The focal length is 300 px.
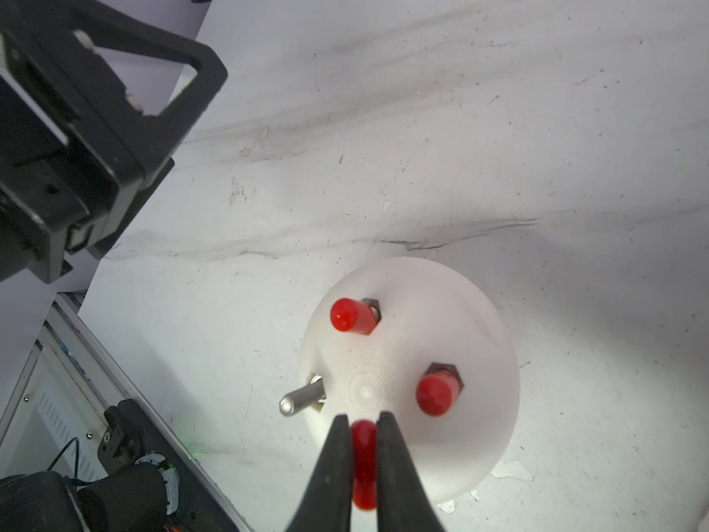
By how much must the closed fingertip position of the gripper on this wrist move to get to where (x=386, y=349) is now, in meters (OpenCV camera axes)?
(0.011, -0.017, 0.026)

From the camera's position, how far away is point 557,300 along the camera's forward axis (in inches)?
7.83

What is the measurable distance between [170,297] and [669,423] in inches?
17.13

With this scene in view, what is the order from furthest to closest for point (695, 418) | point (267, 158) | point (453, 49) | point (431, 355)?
point (267, 158), point (453, 49), point (695, 418), point (431, 355)

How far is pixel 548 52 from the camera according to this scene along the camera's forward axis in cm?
22.0

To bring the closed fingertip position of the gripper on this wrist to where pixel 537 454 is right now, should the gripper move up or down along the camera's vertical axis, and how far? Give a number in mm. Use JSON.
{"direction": "down", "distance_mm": 65}

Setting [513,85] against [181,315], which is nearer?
[513,85]

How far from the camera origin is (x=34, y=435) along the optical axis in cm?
41.1

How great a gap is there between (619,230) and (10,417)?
748mm

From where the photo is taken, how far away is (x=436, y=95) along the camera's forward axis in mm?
252

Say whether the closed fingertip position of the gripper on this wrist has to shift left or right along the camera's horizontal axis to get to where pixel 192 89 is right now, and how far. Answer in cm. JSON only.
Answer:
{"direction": "left", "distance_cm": 7.2}

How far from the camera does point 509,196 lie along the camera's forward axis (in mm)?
219

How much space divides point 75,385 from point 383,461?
49.5cm

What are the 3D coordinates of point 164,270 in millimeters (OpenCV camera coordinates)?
(-226, 5, 359)

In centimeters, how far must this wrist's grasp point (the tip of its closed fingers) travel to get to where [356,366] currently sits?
3.0

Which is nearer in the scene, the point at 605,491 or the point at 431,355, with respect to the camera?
the point at 431,355

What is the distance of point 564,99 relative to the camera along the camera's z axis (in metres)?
0.21

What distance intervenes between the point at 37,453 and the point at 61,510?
28.7 cm

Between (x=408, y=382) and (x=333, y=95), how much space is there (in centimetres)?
27.1

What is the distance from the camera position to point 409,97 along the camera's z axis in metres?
0.26

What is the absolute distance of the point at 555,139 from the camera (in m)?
0.21

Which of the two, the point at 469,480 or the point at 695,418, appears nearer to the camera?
the point at 469,480

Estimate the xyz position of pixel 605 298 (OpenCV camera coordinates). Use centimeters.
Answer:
(16.2, 2.0, 18.8)

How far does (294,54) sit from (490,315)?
32.5 cm

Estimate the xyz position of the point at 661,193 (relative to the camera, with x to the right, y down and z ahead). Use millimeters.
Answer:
(195, -43, 184)

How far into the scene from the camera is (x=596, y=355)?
7.36 inches

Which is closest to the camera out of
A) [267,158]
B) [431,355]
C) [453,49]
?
[431,355]
